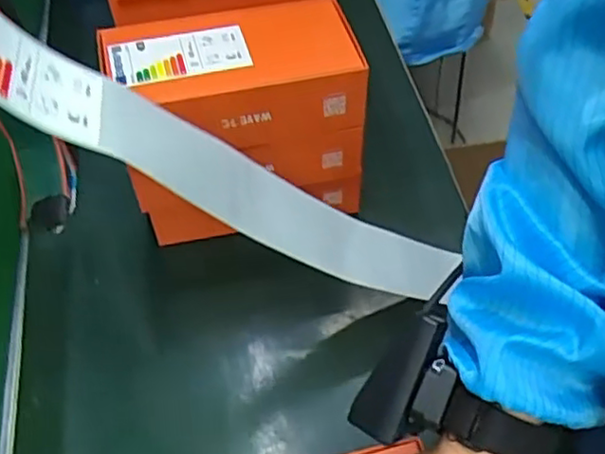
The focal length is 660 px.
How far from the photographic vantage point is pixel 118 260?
620 mm

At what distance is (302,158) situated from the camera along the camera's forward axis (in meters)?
0.533

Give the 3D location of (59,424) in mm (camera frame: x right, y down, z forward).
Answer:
(-181, 147, 499)

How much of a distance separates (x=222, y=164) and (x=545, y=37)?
0.202m

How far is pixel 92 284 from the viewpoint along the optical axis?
600mm

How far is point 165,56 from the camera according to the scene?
0.508m

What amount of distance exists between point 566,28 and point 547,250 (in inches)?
3.96

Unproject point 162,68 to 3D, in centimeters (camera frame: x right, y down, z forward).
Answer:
(-9.9, -11.2, 47.9)

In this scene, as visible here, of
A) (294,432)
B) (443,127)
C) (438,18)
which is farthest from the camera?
(443,127)

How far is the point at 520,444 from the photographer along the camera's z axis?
314 millimetres

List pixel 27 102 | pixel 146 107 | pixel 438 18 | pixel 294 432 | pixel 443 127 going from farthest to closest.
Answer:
1. pixel 443 127
2. pixel 438 18
3. pixel 294 432
4. pixel 146 107
5. pixel 27 102

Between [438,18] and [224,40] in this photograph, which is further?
[438,18]

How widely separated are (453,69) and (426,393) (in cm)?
139.8

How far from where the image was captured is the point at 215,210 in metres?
0.399

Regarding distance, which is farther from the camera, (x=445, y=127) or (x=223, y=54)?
(x=445, y=127)

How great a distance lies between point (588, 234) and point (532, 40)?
9.5 centimetres

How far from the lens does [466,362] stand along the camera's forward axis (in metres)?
0.323

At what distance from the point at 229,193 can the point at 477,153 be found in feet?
2.672

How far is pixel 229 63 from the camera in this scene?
1.587ft

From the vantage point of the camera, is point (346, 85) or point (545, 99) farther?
point (346, 85)

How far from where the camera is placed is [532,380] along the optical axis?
308mm

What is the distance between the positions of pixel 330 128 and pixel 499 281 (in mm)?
239

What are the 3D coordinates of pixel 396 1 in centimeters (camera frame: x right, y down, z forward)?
(15.3, -36.5, 108.2)
